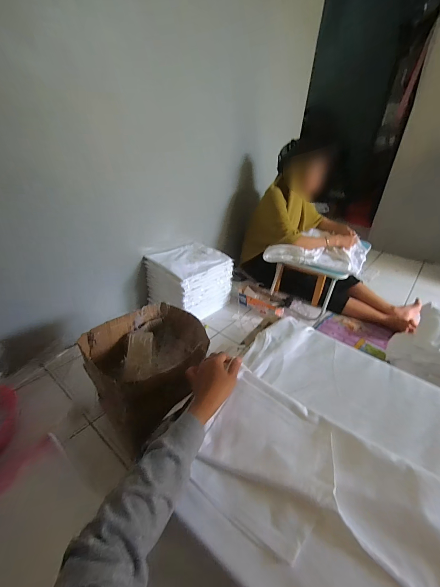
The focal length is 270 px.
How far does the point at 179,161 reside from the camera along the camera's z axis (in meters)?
1.314

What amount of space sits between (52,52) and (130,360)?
962 millimetres

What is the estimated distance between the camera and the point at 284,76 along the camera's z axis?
1.536 metres

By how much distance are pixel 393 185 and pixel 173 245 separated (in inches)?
75.03

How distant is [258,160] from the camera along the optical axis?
63.87 inches

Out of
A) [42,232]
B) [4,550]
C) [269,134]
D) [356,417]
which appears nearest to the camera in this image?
[356,417]

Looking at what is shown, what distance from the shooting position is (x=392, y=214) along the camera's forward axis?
230.3 centimetres

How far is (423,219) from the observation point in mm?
2234

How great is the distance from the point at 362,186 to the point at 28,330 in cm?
275.1

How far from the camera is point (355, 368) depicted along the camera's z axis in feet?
1.876

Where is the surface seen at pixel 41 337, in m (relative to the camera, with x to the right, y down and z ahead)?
(-0.667, 0.166, 1.009)

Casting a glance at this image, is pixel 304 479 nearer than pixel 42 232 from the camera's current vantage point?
Yes

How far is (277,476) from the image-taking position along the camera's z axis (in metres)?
0.414

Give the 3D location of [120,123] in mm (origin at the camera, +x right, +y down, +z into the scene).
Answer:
(-393, -669, 1063)

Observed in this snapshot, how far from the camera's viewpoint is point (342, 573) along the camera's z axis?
34.2 centimetres

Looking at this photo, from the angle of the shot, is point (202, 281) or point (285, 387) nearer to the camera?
point (285, 387)

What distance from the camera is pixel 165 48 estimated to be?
1.095 metres

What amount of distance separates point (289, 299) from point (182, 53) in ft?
3.871

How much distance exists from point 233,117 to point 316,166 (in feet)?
1.670

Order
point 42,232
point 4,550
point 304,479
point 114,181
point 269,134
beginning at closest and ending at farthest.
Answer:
point 304,479
point 4,550
point 42,232
point 114,181
point 269,134

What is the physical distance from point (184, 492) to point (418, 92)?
258.3 centimetres

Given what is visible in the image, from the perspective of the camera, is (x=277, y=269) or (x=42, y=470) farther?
(x=277, y=269)

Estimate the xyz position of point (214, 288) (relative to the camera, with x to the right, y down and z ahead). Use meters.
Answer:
(-0.027, -0.025, 1.303)
